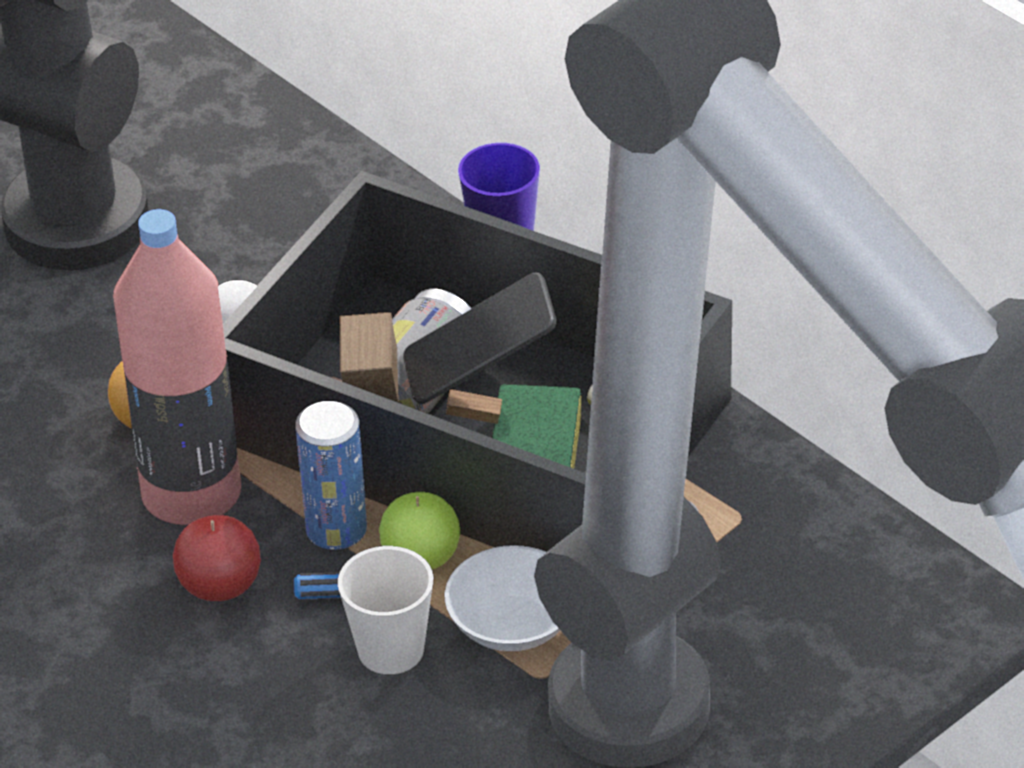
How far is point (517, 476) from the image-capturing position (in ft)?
10.259

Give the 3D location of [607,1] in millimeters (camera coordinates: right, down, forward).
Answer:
(95, -379, 3680)

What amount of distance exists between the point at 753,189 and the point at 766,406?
1316 mm

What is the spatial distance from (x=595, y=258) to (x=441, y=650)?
39.9 centimetres

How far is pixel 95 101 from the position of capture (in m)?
3.376

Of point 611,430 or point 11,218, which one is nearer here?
point 611,430

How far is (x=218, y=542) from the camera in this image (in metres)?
3.129

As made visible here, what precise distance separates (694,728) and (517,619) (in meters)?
0.201

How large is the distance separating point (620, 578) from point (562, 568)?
2.01 inches

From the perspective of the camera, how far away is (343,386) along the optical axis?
3.183m

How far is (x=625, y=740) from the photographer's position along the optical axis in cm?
299.8

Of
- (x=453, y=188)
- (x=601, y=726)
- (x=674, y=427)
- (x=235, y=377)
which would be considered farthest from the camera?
(x=453, y=188)

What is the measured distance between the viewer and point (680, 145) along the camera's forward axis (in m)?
2.564

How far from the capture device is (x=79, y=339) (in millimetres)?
3417

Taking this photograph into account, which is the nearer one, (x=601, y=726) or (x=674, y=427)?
(x=674, y=427)

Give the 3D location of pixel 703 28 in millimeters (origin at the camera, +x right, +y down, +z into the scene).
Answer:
(129, -240, 2505)

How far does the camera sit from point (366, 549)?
126.30 inches
